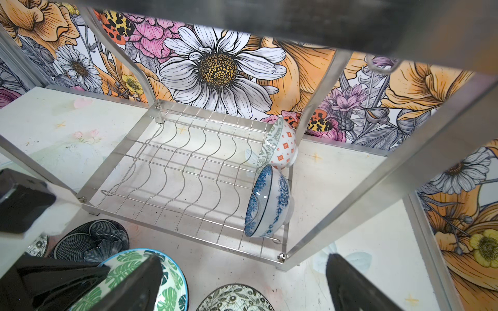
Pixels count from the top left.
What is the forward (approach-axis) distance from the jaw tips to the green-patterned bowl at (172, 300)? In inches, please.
3 in
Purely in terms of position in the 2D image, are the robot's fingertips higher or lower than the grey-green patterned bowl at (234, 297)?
higher
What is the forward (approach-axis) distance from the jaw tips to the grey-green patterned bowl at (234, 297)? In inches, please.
3 in
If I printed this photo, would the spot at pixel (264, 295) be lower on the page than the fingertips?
yes
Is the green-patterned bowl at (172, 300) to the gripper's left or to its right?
left
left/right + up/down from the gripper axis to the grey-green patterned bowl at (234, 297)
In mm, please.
left: 12 mm, down: 176 mm
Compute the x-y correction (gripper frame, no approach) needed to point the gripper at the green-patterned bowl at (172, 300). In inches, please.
left: 4 in, down: 7 in
